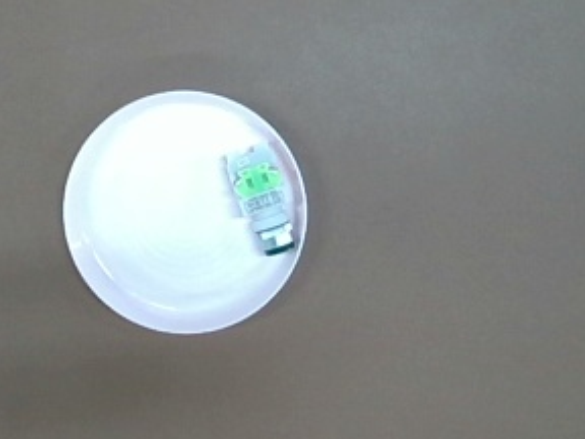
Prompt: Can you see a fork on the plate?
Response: No, there's no fork.

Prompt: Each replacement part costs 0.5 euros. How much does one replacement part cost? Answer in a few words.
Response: 0.5 euros

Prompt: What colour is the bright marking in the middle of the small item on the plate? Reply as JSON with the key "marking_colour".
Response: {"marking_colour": "green"}

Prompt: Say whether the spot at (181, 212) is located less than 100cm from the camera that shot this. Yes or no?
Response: Yes.

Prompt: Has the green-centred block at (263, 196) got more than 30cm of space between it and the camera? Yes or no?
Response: Yes.

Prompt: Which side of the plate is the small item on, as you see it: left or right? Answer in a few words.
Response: The right side.

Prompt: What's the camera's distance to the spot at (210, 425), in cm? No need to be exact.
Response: That's 62cm.

